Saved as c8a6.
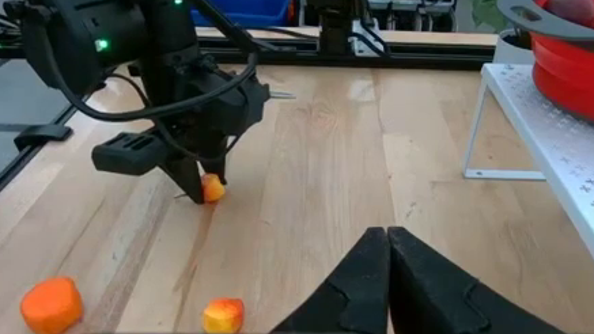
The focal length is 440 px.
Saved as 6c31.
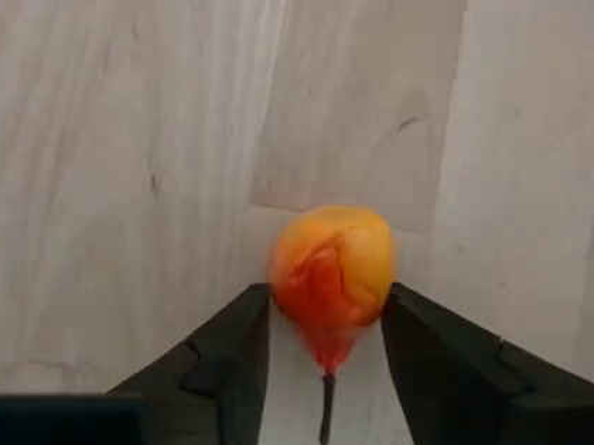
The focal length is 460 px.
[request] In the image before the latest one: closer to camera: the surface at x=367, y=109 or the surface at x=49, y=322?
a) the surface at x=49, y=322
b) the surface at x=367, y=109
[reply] a
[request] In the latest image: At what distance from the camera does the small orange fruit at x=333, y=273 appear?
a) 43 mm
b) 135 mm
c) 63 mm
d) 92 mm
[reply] d
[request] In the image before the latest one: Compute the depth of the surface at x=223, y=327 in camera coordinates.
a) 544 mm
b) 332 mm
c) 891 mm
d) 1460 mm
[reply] b
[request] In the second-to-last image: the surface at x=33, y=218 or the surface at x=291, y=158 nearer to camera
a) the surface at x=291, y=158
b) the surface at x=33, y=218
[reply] b
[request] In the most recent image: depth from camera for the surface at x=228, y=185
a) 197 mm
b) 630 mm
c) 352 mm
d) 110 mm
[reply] d
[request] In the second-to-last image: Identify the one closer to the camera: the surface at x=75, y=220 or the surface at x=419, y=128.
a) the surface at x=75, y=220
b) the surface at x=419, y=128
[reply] a
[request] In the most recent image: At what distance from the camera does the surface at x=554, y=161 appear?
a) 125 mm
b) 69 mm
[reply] a
